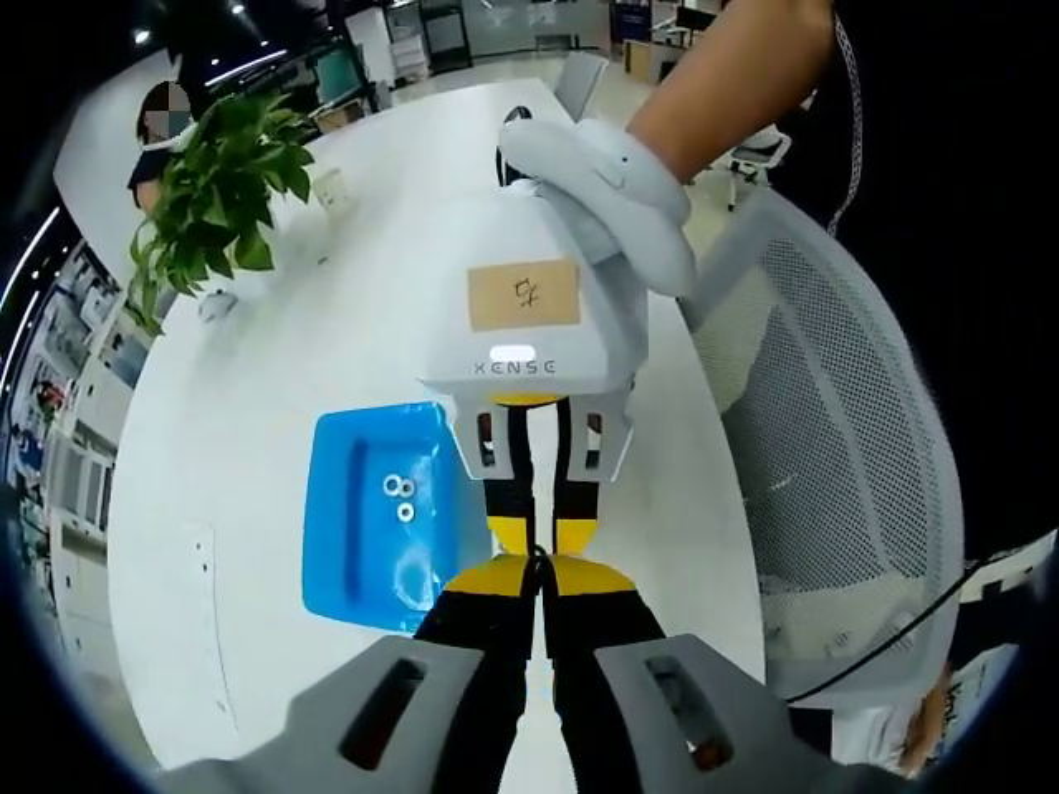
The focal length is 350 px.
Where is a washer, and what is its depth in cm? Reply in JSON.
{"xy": [391, 483], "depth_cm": 28.1}
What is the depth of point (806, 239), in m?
0.205
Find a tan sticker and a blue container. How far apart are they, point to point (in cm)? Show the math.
Tan sticker: at (523, 293), depth ≈ 7.4 cm
Blue container: at (376, 569), depth ≈ 24.6 cm
Difference in the image plane ≈ 21.2 cm
Depth difference = 24.6 − 7.4 = 17.2 cm
Distance = √(difference in the image plane² + depth difference²) = √(21.2² + 17.2²) = 27.3 cm
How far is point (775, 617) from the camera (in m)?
0.199
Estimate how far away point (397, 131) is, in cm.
76.5
